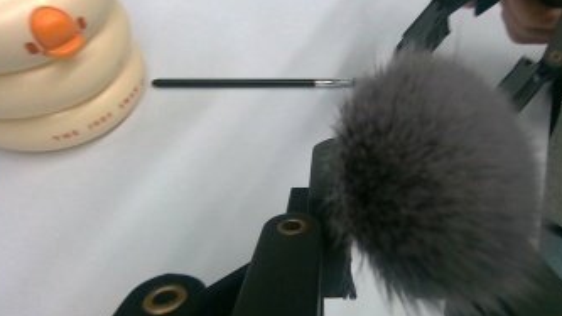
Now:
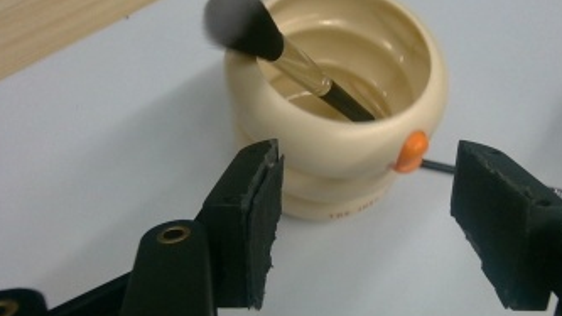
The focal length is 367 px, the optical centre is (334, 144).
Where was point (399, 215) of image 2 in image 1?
[157, 133]
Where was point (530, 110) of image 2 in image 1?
[295, 24]
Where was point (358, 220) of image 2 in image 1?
[112, 145]
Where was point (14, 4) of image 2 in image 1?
out of view
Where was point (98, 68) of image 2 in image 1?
out of view
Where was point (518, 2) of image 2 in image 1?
out of view
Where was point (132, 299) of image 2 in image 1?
on the gripper
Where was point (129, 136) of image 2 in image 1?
out of view
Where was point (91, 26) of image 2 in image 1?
out of view
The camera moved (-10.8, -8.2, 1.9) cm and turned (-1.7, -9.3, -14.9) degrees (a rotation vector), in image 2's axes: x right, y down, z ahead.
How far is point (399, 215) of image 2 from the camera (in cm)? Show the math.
Same point in image 1: (157, 133)
Lens distortion: small
Corrected for the turn = (157, 133) rotated by (1.7, 9.3, 14.9) degrees = (234, 88)
Shift in x = 234 - 399 = -165 px
Pixels from centre = 234 - 334 = -100 px
Depth = (focal length · move right - pixels from centre · move ahead) / shift = (367 · (-10.8) - (-100) · 1.9) / (-165) = (-3963.6 - (-190)) / (-165) = -3773.6 / (-165) = 22.9 cm
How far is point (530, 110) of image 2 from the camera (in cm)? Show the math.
Same point in image 1: (295, 24)
Lens distortion: small
Corrected for the turn = (295, 24) rotated by (1.7, 9.3, 14.9) degrees = (388, 13)
Shift in x = 388 - 530 = -142 px
Pixels from centre = 388 - 334 = 54 px
Depth = (focal length · move right - pixels from centre · move ahead) / shift = (367 · (-10.8) - 54 · 1.9) / (-142) = (-3963.6 - 102.6) / (-142) = -4066.2 / (-142) = 28.6 cm
